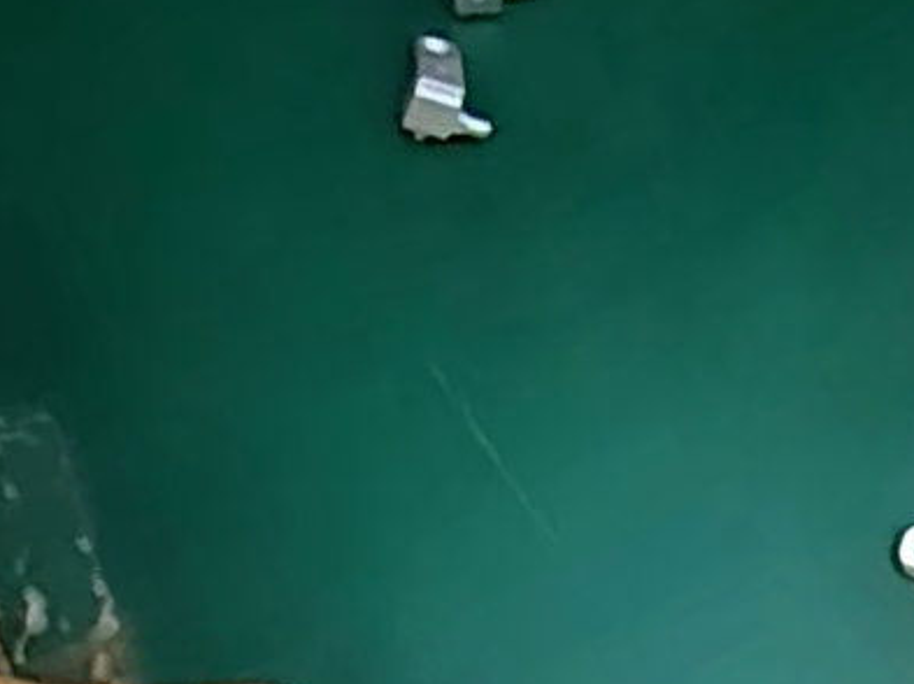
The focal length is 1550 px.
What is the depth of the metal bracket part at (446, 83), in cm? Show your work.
Opposite edges: (438, 35), (438, 144)
True span ~ 2.2 cm
Span in the image = 144 - 35 = 109 px
Distance from the camera = focal length * true span / span in the image = 1550 * 2.2 / 109 = 31.3 cm
